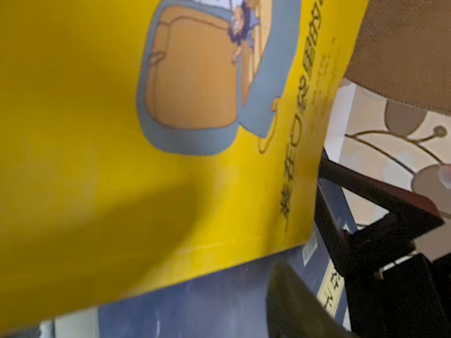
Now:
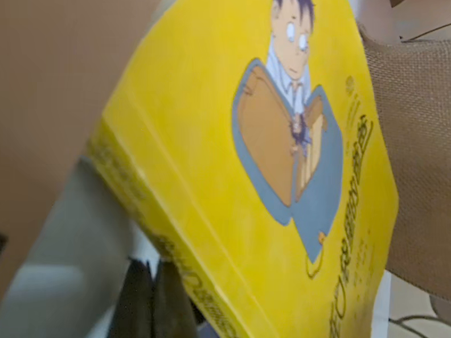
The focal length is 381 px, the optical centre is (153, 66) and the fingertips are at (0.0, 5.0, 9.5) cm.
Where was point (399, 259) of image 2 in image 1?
[362, 71]
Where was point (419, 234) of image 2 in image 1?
[386, 47]
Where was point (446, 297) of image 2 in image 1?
[401, 100]
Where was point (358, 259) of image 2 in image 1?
[318, 76]
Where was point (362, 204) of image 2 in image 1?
[325, 18]
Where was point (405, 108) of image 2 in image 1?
out of view
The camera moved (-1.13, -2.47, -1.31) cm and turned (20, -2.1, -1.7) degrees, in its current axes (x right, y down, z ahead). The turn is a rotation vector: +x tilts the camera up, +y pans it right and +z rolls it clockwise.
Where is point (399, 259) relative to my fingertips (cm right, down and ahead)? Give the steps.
Match in image 1: (362, 71)
Lens distortion: small, but non-square pixels can throw off triangulation
Estimated depth ≈ 26.1 cm
Right of the camera ≈ 16.8 cm
Down from the camera ≈ 12.4 cm
From the fingertips = (right, down, depth) - fingertips = (16.8, 12.4, 26.1) - (0.0, 5.0, 9.5) = (16.8, 7.4, 16.6) cm
Between the fingers? no
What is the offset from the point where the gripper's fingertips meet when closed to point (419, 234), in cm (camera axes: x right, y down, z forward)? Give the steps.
Match in image 1: (386, 47)
Lens distortion: small, but non-square pixels can throw off triangulation
Estimated depth ≈ 26.3 cm
Right of the camera ≈ 18.4 cm
Down from the camera ≈ 10.8 cm
From the fingertips = (right, down, depth) - fingertips = (18.4, 10.8, 26.3) - (0.0, 5.0, 9.5) = (18.4, 5.8, 16.8) cm
Between the fingers? no
